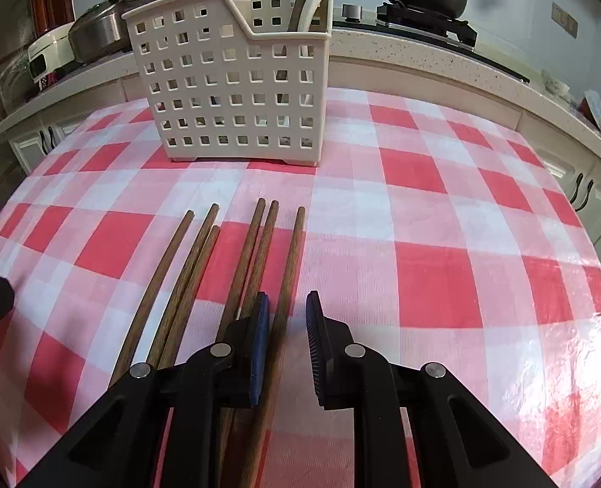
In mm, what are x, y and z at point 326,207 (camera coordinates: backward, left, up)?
(-178, -18, 25)

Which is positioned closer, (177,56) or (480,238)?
(177,56)

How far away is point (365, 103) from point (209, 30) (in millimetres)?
237

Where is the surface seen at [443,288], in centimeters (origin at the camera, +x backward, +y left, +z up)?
(-13.9, -8.6, -2.7)

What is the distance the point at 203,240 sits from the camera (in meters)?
0.156

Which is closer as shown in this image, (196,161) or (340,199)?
(340,199)

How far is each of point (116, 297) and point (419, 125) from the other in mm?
343

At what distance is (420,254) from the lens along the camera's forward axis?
6.06 inches

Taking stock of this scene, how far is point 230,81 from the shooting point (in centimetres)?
15.2

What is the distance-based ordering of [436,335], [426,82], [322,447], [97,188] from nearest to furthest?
[322,447], [436,335], [97,188], [426,82]

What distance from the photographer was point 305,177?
19.9 centimetres

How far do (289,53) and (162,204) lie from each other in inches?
5.62

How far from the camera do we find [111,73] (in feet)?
0.998

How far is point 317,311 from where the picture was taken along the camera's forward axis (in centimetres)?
10.7

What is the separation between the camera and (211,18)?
112 millimetres

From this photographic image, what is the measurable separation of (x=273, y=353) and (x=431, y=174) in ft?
0.643

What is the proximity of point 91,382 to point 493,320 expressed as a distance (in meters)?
0.238

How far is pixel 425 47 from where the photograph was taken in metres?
0.244

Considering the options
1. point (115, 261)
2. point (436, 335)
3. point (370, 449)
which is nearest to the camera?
point (370, 449)

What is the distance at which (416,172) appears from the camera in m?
0.208

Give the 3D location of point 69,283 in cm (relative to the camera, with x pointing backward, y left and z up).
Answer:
(-13.3, 16.7, -3.1)

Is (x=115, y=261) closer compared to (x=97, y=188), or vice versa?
(x=115, y=261)

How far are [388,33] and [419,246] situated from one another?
1.162 ft
